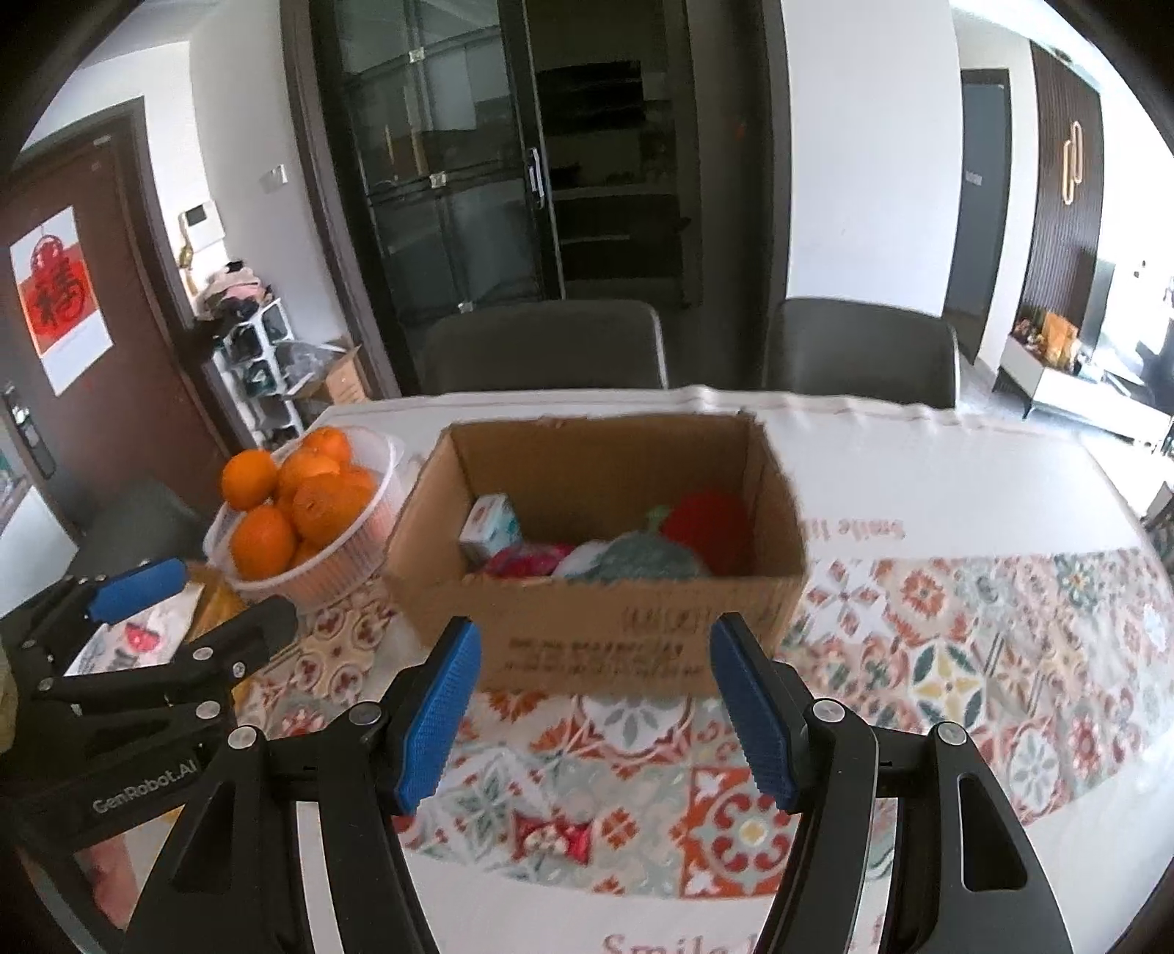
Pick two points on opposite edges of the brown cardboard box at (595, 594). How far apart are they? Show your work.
Physical size ≈ 19.1 cm
Edge pixels: (595, 419), (595, 691)
Size in the image = 691 - 419 = 272 px
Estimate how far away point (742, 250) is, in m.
1.317
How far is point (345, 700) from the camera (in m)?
0.328
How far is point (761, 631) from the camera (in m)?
0.228
